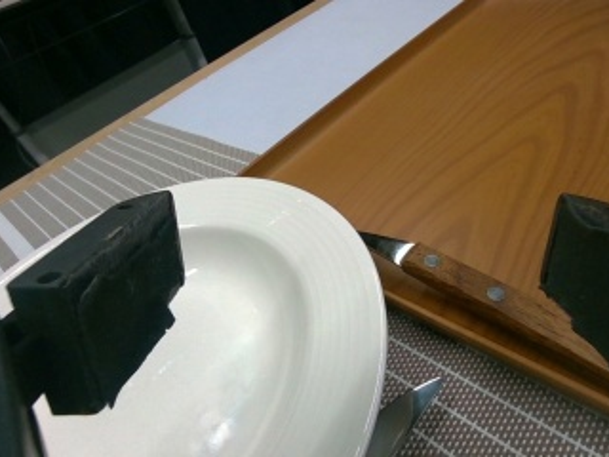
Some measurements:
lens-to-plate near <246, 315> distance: 19.3 cm
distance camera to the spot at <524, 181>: 20.1 cm
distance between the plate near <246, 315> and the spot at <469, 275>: 10.0 cm
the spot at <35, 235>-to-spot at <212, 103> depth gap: 9.3 cm
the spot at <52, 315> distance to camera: 6.6 cm
